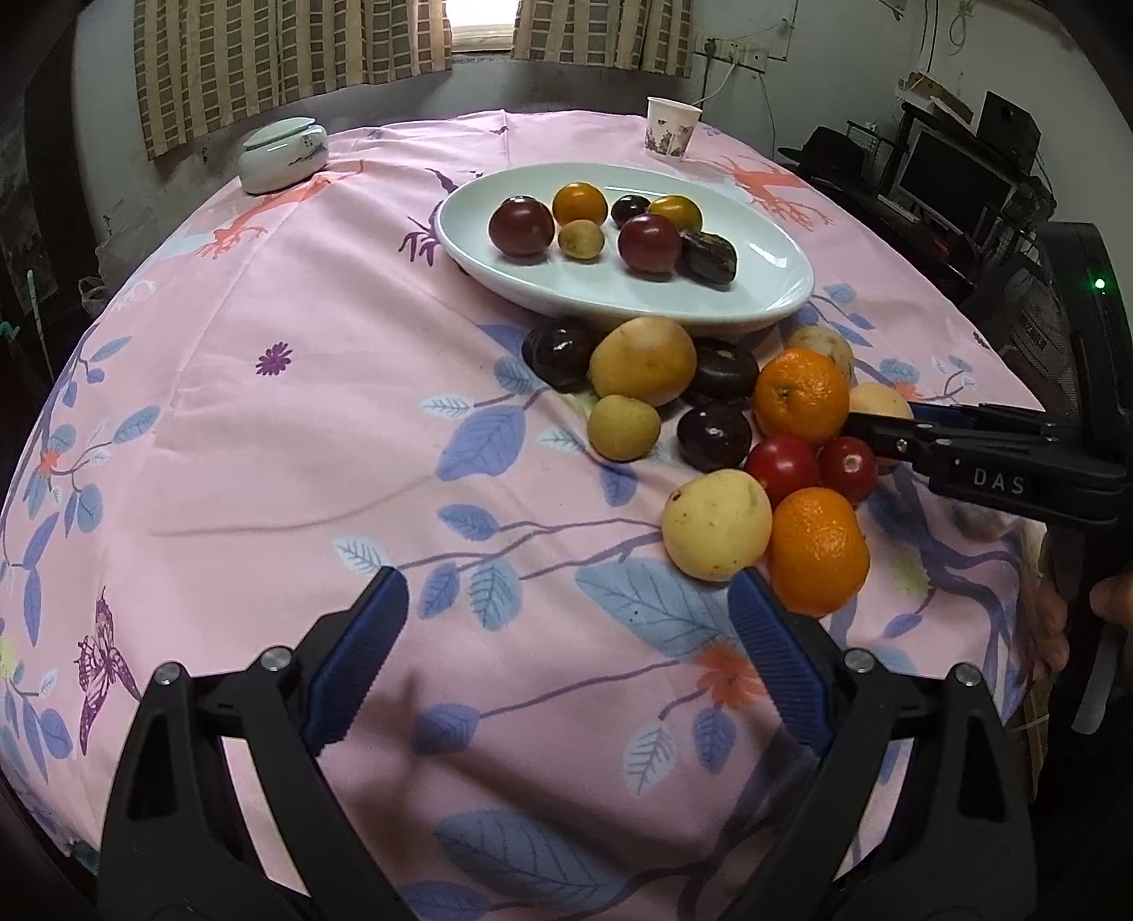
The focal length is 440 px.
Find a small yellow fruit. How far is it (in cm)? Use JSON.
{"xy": [623, 426], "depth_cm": 16.4}
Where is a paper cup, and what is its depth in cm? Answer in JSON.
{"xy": [670, 122], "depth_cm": 42.2}
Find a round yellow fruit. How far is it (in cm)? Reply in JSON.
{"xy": [717, 519], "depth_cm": 12.9}
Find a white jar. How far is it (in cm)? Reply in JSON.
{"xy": [285, 151], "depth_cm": 37.2}
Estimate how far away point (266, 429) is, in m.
0.175
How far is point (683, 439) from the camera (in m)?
0.172
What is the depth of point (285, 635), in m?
0.121
